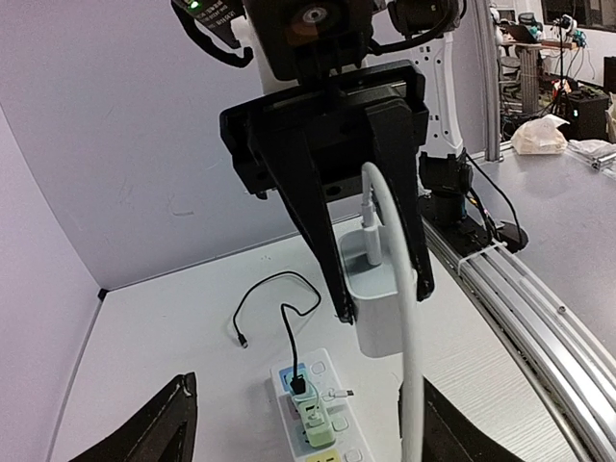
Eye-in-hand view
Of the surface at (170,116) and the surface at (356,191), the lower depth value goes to the surface at (356,191).
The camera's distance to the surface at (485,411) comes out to 11.4 inches.
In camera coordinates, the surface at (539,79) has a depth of 90.1 inches.
